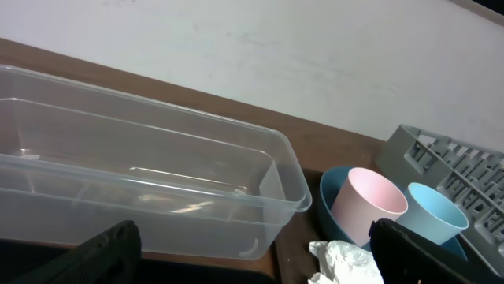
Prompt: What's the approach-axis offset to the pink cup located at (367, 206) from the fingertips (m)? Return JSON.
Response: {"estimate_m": 0.150}

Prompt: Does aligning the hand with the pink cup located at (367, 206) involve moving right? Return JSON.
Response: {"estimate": true}

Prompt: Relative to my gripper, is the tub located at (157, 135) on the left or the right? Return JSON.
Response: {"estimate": "left"}

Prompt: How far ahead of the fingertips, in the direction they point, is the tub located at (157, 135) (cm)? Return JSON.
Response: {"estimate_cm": 20.0}

